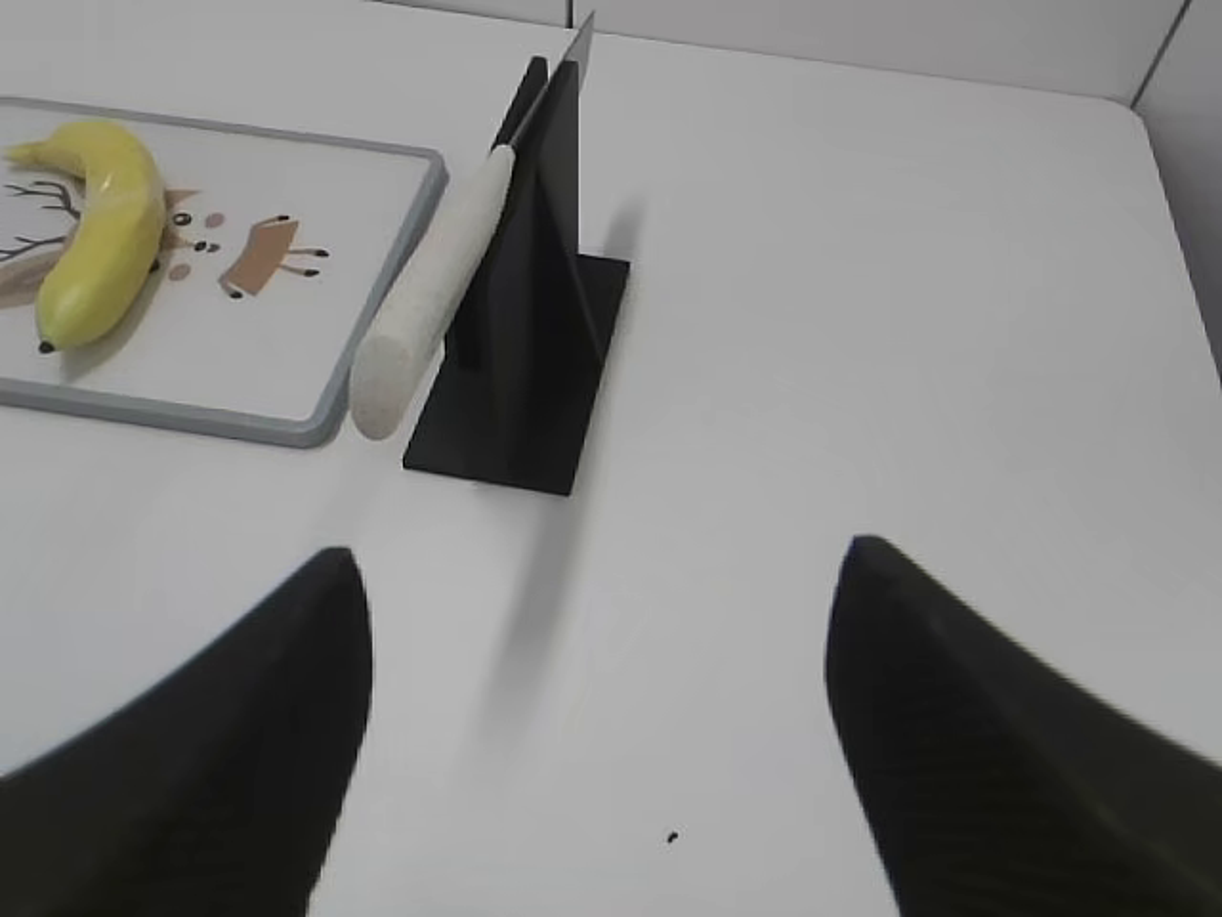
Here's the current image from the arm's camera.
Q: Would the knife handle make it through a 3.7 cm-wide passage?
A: yes
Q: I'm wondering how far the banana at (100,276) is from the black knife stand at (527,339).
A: About 21.4 cm.
